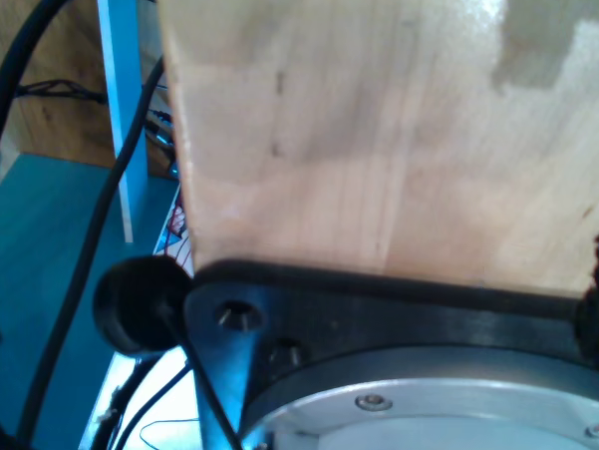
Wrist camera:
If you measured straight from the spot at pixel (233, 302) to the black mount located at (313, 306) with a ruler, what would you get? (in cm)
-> 1.9 centimetres
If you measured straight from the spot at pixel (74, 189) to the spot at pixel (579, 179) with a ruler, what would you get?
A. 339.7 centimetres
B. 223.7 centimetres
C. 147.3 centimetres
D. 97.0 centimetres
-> C. 147.3 centimetres
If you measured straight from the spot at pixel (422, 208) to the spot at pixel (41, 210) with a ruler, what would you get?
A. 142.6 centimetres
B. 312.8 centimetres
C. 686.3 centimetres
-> A. 142.6 centimetres
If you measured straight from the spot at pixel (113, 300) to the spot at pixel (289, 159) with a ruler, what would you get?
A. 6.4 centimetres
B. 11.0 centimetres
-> A. 6.4 centimetres
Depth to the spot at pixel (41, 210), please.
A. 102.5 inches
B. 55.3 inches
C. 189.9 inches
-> B. 55.3 inches
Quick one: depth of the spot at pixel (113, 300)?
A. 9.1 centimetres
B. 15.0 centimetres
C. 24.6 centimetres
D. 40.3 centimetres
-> B. 15.0 centimetres
